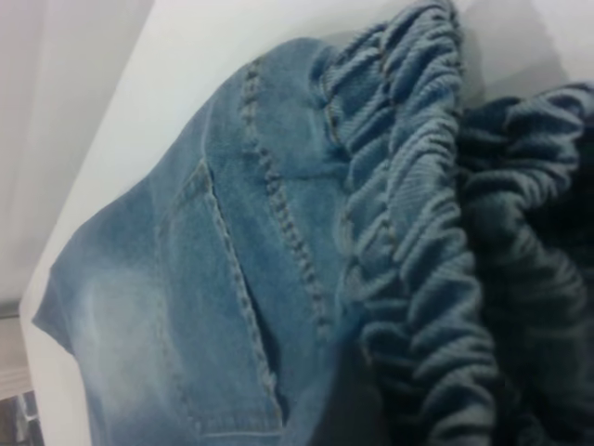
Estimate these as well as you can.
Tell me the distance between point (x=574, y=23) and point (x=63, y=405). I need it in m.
About 0.782 m
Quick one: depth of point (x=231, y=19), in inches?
About 10.9 in
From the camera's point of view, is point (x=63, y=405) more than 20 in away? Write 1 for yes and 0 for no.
1
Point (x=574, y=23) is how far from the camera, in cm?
About 13.9 cm
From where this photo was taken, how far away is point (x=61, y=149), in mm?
About 569 mm
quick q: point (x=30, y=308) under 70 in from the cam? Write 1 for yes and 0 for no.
1
